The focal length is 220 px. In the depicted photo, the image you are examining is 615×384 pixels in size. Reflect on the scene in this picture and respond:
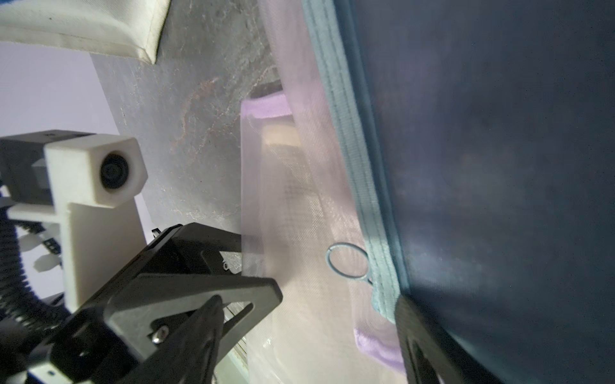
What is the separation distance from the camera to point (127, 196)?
0.345ft

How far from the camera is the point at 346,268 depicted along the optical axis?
0.397ft

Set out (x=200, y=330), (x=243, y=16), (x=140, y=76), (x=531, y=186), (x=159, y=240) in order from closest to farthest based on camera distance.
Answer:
(x=531, y=186)
(x=200, y=330)
(x=243, y=16)
(x=159, y=240)
(x=140, y=76)

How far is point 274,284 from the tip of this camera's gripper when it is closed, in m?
0.06

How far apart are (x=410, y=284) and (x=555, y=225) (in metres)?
0.05

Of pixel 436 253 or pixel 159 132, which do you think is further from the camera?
pixel 159 132

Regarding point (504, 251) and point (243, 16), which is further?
point (243, 16)

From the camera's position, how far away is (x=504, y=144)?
0.06m

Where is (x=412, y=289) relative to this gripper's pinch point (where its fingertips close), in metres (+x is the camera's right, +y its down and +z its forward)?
(0.046, -0.008, 0.001)

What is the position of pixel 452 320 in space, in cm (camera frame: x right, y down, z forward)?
(6.0, 5.1, 8.9)

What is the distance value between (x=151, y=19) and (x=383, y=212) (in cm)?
24.5

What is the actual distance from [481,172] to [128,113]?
532mm

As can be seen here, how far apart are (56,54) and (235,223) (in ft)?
2.06

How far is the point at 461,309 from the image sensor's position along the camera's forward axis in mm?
86

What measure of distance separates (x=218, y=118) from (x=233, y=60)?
0.05 metres

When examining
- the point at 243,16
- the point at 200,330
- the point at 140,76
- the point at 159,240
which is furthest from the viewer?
the point at 140,76

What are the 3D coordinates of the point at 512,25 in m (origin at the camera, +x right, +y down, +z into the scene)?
(0.052, -0.038, 0.054)

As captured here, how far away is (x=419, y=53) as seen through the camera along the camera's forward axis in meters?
0.07

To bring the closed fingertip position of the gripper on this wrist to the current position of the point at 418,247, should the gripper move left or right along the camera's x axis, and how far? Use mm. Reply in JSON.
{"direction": "right", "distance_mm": 45}

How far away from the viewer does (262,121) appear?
13.4 centimetres

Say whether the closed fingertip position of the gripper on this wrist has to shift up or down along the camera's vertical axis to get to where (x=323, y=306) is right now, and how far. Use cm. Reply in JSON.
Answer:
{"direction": "down", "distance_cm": 2.6}

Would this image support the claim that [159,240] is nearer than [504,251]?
No

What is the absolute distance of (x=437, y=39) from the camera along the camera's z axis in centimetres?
6.5

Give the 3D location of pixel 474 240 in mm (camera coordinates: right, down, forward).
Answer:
(58, 17, 75)

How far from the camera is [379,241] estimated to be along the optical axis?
0.315ft

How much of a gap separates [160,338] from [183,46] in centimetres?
19.4

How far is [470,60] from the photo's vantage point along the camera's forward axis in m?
0.06
